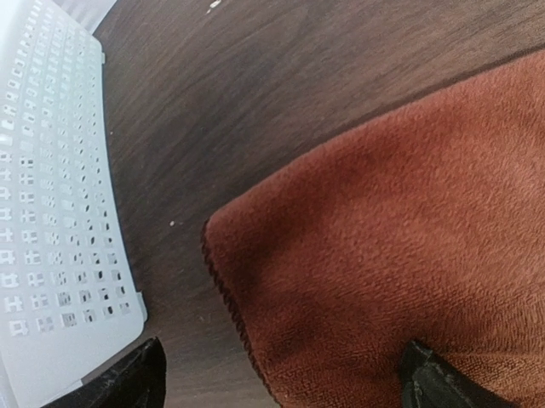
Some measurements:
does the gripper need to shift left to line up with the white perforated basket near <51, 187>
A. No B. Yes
B
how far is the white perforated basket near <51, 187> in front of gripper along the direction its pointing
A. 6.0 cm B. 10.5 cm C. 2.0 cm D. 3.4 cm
A
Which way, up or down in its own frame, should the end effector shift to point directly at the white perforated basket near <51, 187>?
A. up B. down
A
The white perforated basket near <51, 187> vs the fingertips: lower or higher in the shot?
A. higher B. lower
A
